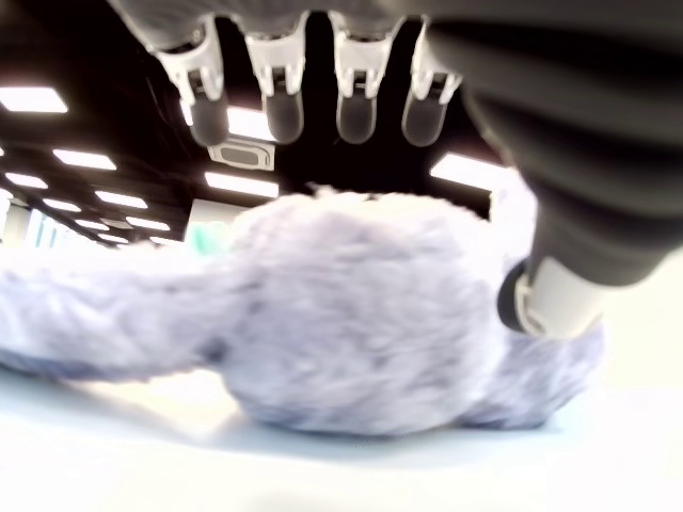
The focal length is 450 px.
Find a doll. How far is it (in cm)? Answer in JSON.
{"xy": [363, 309], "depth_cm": 11.6}
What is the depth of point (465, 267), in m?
0.12
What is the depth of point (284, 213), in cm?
13.3
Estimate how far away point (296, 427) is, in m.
0.13
